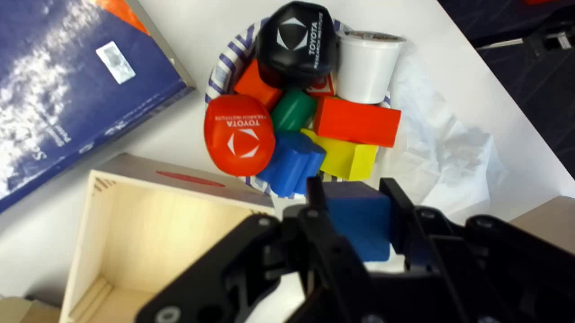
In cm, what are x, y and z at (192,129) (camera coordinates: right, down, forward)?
(-8.7, -3.0, 29.6)

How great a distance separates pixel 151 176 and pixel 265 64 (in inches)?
4.77

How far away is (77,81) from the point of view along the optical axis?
23.1 cm

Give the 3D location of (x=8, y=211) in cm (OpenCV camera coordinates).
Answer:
(-23.5, 4.1, 27.6)

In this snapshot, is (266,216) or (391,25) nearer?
(266,216)

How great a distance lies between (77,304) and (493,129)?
40.5 centimetres

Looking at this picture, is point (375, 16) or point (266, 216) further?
point (375, 16)

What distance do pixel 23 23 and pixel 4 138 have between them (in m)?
0.080

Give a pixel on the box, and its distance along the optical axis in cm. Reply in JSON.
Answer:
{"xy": [148, 171], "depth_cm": 26.2}

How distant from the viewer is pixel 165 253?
311mm

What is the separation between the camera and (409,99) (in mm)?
305

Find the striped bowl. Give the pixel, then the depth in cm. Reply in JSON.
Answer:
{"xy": [227, 67], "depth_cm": 25.3}

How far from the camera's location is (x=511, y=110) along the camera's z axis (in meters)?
0.339

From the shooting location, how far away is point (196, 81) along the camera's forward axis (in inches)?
11.32

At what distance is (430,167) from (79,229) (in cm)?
27.4

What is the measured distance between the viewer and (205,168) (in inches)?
11.98

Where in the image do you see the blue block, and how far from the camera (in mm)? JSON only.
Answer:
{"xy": [364, 224], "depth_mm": 147}

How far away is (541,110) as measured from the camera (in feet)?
4.185

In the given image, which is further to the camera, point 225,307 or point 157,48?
point 157,48

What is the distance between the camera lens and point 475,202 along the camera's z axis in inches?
12.00
